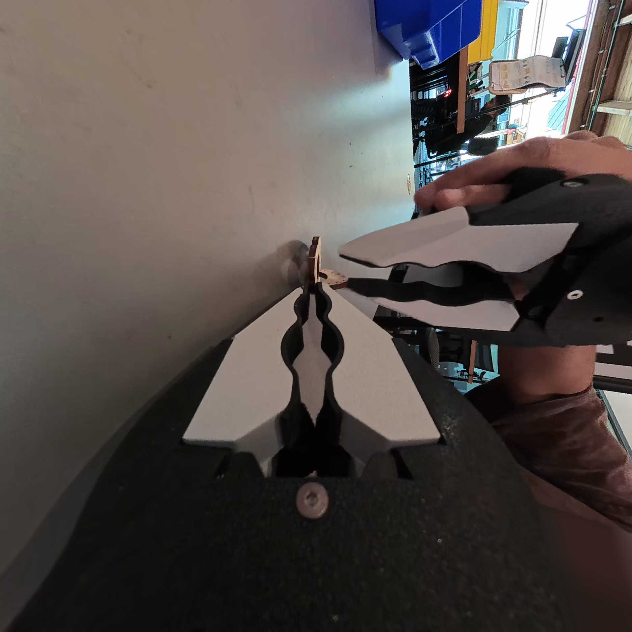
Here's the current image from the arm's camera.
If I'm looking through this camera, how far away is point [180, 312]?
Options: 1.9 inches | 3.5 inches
3.5 inches

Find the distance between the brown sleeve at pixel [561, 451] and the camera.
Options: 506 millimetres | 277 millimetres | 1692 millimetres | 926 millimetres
277 millimetres

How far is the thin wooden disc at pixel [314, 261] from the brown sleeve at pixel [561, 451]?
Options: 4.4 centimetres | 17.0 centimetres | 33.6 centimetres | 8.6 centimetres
33.6 centimetres

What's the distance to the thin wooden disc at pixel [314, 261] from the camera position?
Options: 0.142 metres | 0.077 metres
0.142 metres

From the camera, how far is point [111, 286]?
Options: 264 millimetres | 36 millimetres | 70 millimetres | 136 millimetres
70 millimetres

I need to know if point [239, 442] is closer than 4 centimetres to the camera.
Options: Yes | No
No

